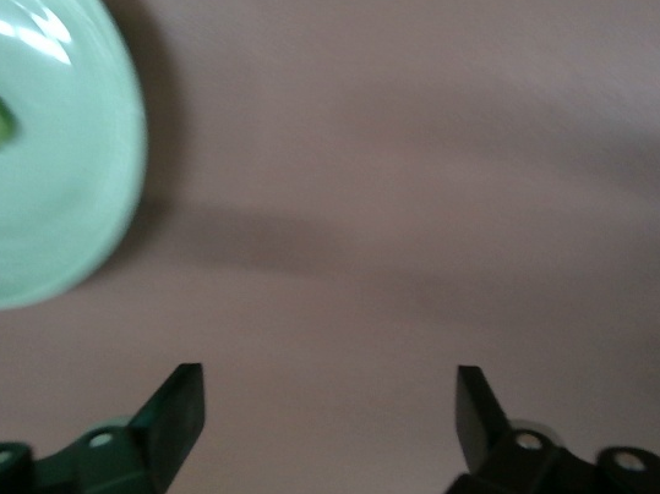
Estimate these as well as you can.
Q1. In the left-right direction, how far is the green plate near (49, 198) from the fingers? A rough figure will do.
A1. 15cm to the left

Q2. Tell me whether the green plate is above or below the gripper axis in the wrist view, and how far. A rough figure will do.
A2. 6cm up

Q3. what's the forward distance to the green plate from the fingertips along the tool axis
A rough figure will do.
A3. 9cm

